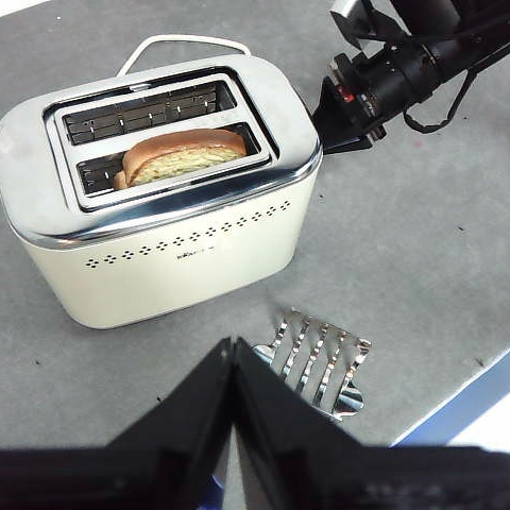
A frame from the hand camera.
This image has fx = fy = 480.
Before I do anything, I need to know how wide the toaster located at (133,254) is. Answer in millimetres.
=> 234 millimetres.
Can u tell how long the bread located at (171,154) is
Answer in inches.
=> 3.7 inches.
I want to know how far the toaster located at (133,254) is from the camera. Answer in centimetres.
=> 36.0 centimetres.
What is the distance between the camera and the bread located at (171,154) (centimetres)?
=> 34.7 centimetres.
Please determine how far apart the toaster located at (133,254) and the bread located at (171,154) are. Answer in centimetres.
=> 7.9 centimetres.
